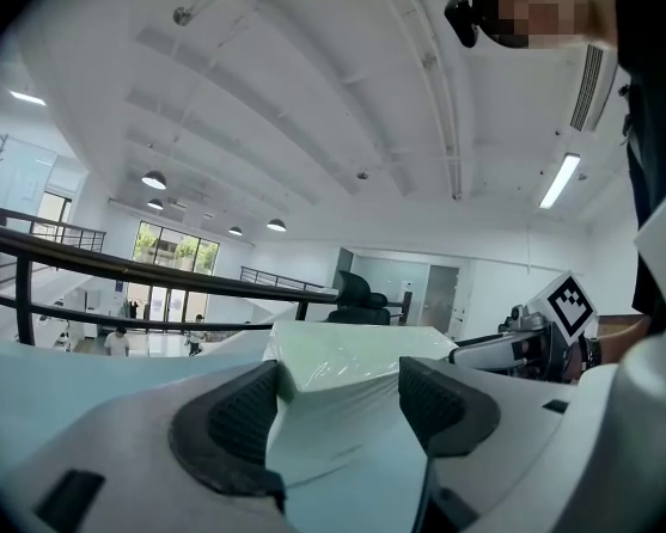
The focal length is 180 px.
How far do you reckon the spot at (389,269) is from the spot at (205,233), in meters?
7.20
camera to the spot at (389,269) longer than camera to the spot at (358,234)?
Yes
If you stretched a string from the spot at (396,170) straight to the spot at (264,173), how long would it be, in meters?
3.24
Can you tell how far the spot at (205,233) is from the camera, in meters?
6.35
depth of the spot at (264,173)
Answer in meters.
4.29
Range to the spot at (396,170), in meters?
3.44
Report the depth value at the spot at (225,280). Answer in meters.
0.79
